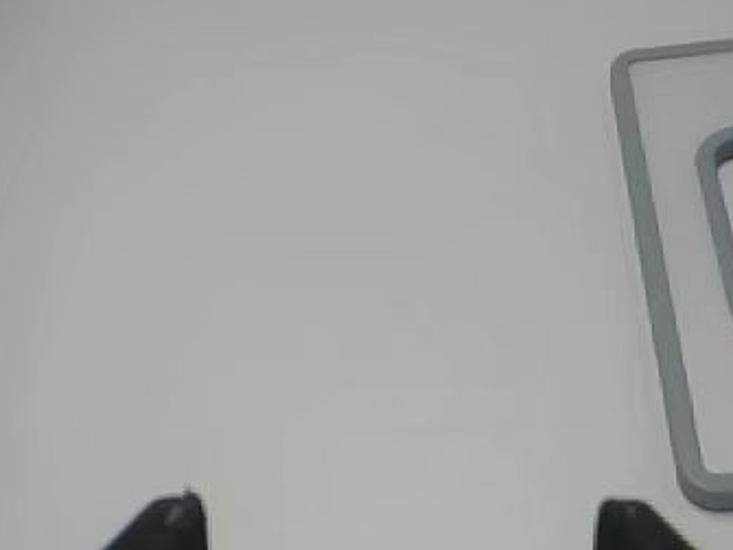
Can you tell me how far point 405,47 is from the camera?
53.0cm

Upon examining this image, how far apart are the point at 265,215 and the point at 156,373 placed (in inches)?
3.50

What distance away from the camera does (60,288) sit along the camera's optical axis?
0.465 m

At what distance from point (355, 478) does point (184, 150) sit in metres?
0.201

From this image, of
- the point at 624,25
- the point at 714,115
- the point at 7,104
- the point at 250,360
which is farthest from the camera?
the point at 7,104

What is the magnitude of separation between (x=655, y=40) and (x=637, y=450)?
8.67 inches

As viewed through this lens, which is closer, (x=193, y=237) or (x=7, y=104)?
(x=193, y=237)

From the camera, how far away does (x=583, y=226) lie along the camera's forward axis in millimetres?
437

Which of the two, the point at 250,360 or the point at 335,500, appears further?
the point at 250,360

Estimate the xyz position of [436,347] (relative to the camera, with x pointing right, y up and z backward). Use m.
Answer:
(0.027, -0.028, -0.410)

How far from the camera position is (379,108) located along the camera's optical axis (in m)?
0.505

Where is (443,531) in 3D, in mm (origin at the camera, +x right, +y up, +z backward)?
(26, -87, -361)

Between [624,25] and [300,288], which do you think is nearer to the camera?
[300,288]

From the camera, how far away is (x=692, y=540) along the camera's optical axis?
0.346 metres

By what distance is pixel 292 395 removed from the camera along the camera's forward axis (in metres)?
0.407

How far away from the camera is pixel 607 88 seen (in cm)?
48.7

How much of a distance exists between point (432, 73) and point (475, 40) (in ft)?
0.098

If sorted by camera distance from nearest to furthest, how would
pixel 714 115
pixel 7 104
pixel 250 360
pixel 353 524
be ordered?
pixel 353 524, pixel 250 360, pixel 714 115, pixel 7 104

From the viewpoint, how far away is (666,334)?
0.394 m

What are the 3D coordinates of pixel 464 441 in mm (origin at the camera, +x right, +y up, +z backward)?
(35, -59, -382)

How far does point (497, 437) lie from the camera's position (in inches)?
14.98

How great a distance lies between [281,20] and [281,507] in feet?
0.929

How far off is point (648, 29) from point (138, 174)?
0.817 ft
